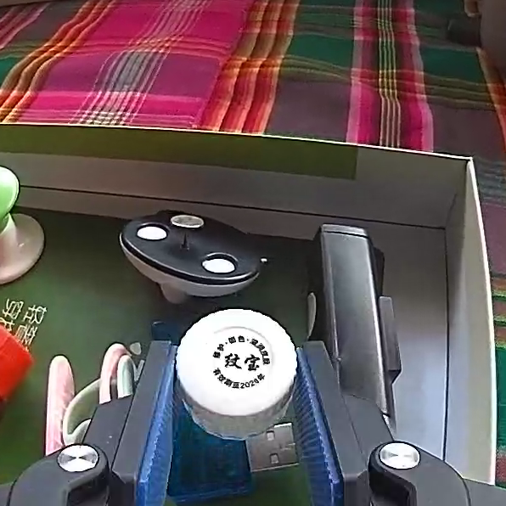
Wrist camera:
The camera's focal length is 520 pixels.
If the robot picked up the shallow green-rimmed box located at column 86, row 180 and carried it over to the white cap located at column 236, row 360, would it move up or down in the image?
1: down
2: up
1
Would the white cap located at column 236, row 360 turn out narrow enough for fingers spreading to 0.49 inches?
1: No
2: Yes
1
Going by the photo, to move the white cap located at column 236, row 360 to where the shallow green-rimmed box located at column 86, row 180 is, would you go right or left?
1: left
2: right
1
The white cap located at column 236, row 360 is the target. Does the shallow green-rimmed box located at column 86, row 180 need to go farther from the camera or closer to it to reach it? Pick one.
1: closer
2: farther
1
